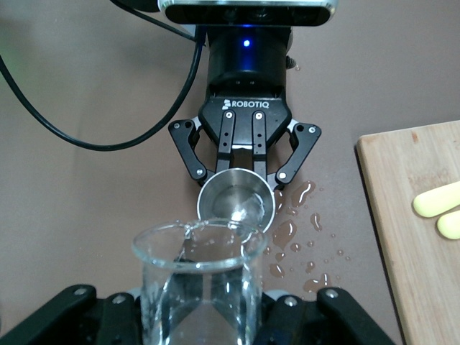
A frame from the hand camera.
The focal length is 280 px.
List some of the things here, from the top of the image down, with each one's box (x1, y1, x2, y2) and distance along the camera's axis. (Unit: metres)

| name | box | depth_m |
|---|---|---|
| wooden cutting board | [357, 121, 460, 345] | 0.244 |
| light green handle utensil | [413, 181, 460, 218] | 0.251 |

